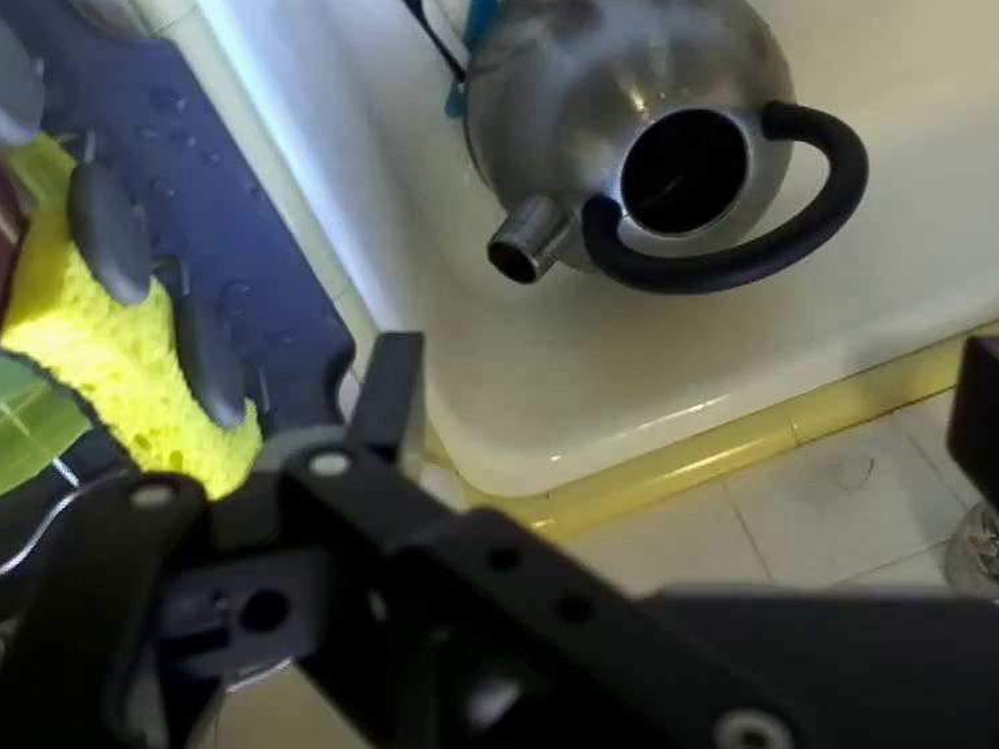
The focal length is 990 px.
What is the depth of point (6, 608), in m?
0.48
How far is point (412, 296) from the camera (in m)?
0.56
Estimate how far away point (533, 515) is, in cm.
59.3
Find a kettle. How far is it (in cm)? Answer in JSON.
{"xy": [633, 119], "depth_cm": 51.5}
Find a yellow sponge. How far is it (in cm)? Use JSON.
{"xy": [101, 343], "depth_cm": 28.0}
